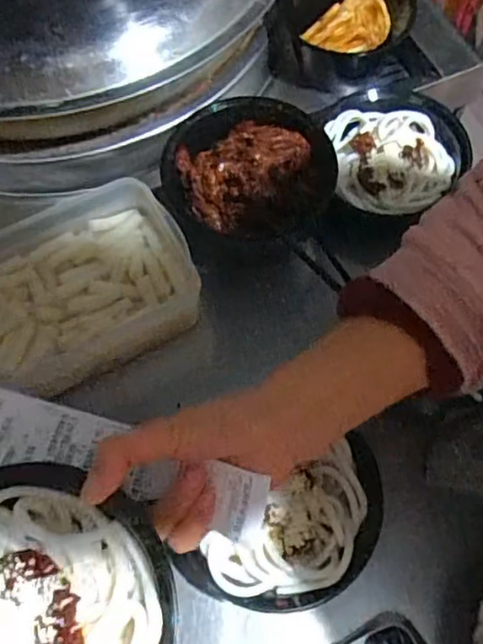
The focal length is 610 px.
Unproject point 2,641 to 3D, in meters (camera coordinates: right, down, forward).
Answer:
(-0.113, 0.152, 0.304)

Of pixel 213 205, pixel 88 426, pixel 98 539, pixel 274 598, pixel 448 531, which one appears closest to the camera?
pixel 98 539

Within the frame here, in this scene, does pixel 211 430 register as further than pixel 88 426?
No

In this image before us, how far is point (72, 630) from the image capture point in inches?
12.32

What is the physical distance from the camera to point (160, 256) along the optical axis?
0.62 metres

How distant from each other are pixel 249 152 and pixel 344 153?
13.5 cm

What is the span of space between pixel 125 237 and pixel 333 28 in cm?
42.5

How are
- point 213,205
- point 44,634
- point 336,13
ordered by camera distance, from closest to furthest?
point 44,634 → point 213,205 → point 336,13

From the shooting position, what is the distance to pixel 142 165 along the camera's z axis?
0.78m

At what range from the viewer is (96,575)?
0.35 meters

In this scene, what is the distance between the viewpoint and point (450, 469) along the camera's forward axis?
1.812 ft

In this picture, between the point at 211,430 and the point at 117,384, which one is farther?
the point at 117,384

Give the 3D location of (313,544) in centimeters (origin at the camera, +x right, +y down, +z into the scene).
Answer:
(6.0, 18.0, 49.7)

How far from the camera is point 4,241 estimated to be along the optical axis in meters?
0.61

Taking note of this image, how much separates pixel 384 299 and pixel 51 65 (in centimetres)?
44.1

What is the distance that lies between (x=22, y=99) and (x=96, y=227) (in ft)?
0.48

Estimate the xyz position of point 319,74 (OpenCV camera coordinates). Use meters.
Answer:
(0.112, -0.349, 0.847)

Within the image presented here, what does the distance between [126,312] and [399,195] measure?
0.31 m

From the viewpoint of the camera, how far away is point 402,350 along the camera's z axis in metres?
0.38

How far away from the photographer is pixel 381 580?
53.6 centimetres

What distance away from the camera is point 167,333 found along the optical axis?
1.964 ft

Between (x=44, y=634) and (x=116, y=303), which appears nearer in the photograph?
(x=44, y=634)

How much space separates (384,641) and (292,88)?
0.68m
